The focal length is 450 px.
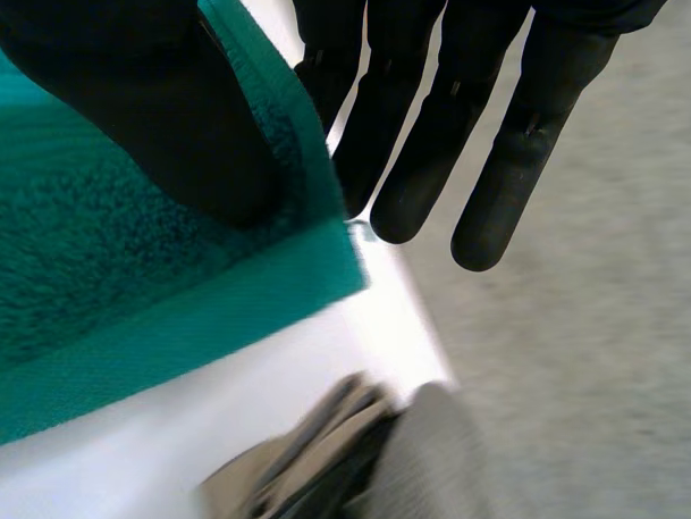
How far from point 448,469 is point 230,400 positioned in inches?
6.63

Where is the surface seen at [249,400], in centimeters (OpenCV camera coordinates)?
(-7.7, 11.2, 35.7)

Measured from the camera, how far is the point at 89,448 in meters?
0.255

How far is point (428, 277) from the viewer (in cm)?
67.1

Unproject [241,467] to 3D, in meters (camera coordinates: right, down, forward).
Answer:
(-0.075, 0.148, 0.318)

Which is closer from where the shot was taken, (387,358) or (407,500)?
(407,500)

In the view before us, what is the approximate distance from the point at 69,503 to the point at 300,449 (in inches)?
6.62

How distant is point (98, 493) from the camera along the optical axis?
0.823ft

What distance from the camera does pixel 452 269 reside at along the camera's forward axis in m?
0.651

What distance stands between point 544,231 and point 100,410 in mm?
523

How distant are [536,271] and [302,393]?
1.184 ft

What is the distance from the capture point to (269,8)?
1.919 ft

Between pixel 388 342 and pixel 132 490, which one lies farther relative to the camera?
pixel 388 342

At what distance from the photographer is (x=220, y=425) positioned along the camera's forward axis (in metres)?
0.328

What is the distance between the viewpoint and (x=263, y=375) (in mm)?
379

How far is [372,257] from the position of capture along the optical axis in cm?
61.0

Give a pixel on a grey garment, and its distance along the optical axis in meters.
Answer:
(427, 475), 0.258 meters

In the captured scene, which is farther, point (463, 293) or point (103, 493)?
point (463, 293)
